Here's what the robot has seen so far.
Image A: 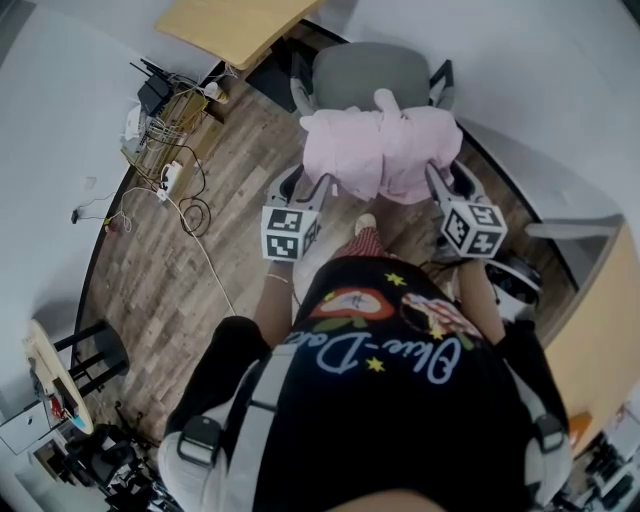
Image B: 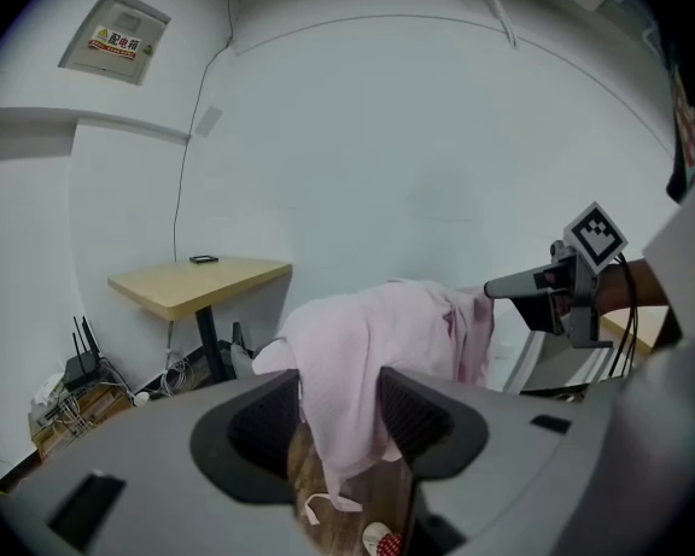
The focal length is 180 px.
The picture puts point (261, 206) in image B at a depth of 0.81 meters.
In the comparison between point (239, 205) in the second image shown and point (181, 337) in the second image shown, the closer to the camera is point (239, 205) in the second image shown.
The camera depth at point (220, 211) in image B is 0.84 meters.
